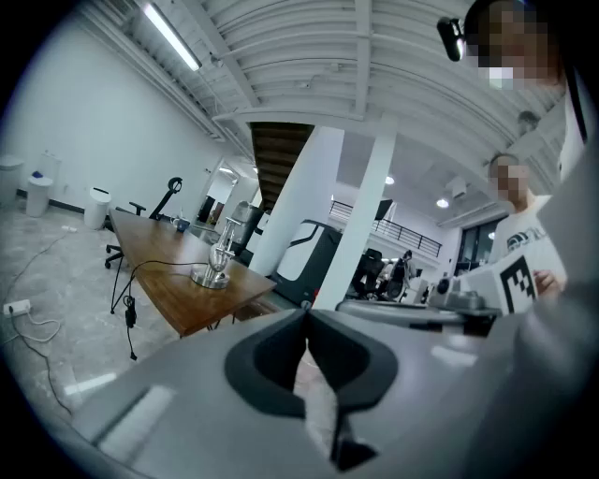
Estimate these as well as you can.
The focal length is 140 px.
- distance camera to pixel column 298, row 272: 5.2 feet
- pixel column 298, row 272 distance from pixel column 172, row 206: 10.6 feet
- measured depth of pixel column 327, row 299: 3.6 feet
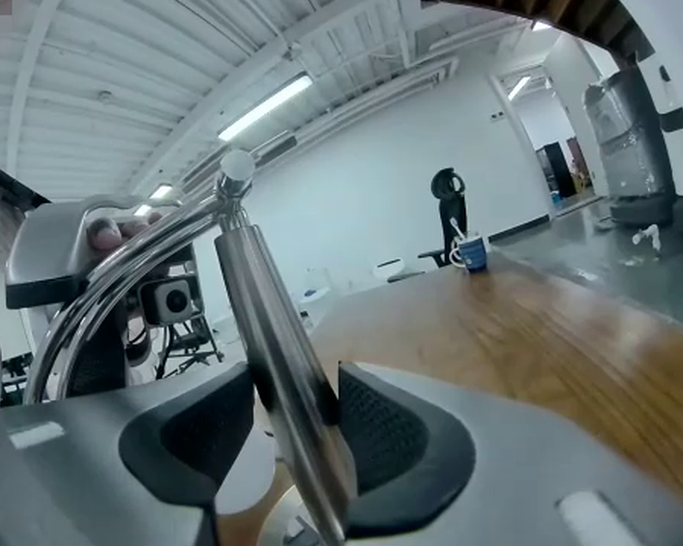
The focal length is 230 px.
- distance camera to pixel column 321, row 294: 9.6 feet
- pixel column 354, row 255 distance from pixel column 456, row 264: 8.1 feet
- measured depth of pixel column 304, row 105: 8.1 feet
